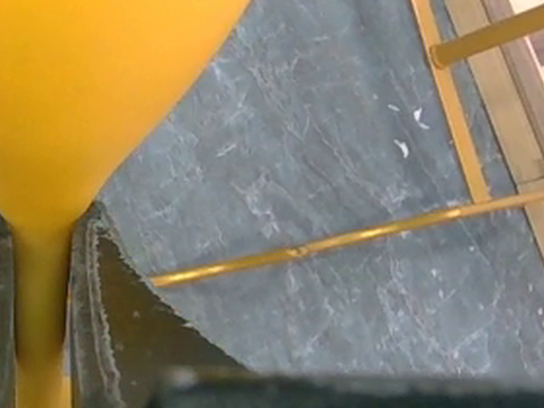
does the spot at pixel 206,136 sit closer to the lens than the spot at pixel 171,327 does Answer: no
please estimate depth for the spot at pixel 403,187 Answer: The scene depth at the spot at pixel 403,187 is 46.7 cm.
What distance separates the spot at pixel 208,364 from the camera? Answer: The photo places the spot at pixel 208,364 at a depth of 8.3 cm.
